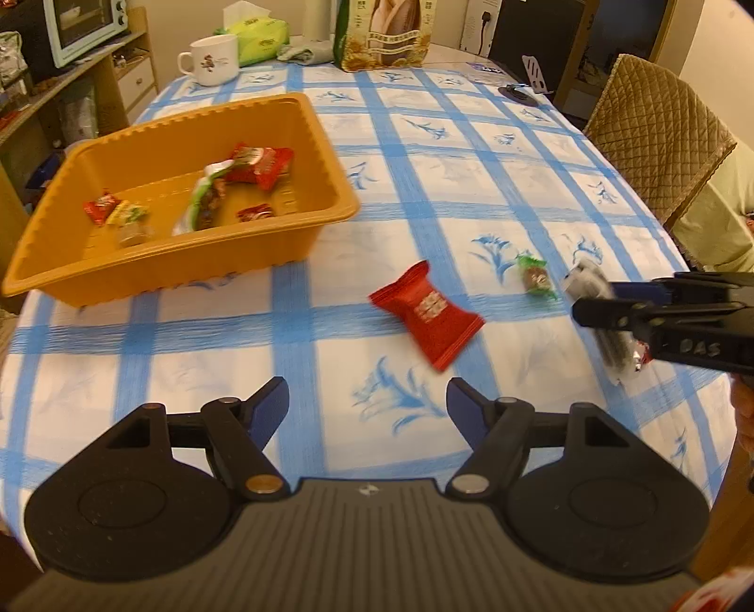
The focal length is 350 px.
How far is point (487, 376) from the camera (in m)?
0.228
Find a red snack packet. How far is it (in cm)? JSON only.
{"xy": [441, 328], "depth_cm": 22.5}
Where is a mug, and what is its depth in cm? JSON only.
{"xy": [213, 54], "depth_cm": 43.9}
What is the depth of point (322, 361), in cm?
22.5
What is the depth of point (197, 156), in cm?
32.3
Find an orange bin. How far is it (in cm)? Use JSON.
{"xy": [153, 164], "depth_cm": 30.9}
